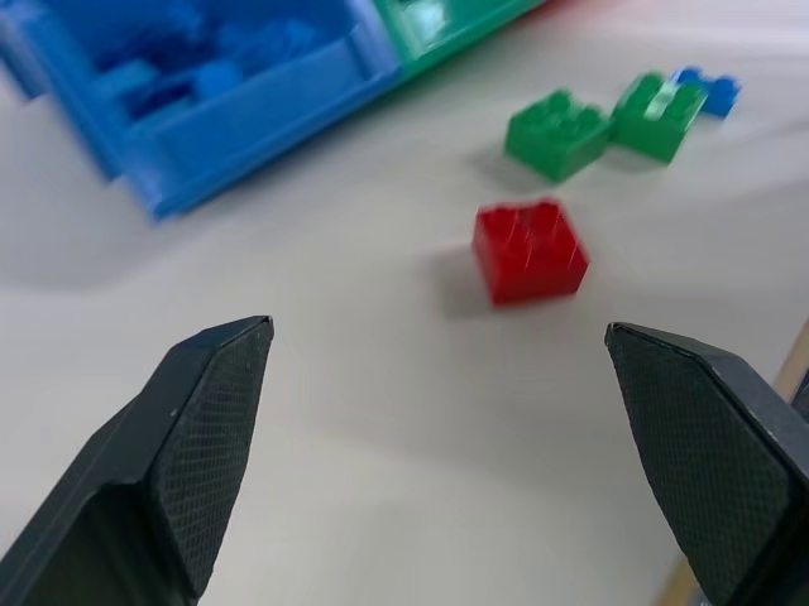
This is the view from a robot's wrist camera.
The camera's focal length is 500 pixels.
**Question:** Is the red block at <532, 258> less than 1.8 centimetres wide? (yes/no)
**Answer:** no

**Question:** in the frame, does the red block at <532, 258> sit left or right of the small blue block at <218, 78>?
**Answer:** right

